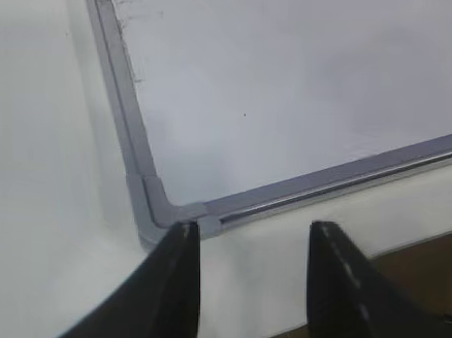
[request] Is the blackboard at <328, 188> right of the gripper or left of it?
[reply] Right, that's it.
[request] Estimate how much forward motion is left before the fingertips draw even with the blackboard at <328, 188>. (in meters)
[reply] The blackboard at <328, 188> is 0.193 m ahead.
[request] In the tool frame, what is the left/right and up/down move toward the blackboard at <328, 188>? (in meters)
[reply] It's 0.050 m to the right and 0.080 m down.
